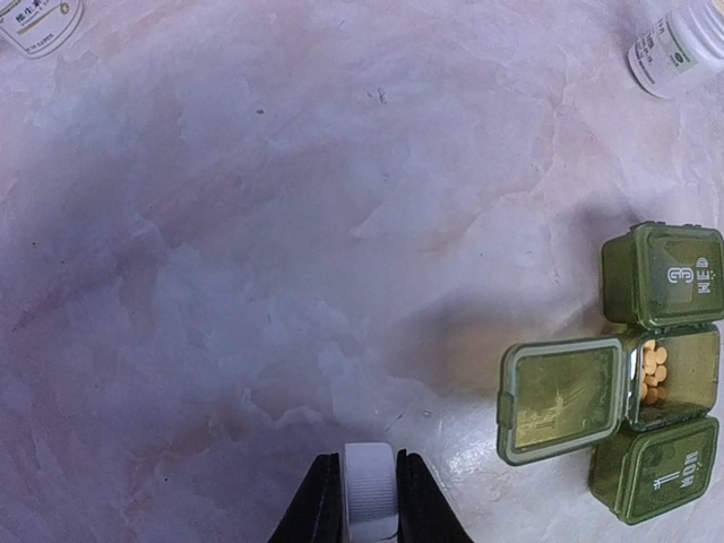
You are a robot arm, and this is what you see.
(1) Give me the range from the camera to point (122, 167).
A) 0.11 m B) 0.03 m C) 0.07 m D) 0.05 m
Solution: A) 0.11 m
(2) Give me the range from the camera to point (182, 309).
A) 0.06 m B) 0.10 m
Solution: B) 0.10 m
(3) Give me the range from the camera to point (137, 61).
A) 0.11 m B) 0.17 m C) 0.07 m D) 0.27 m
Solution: A) 0.11 m
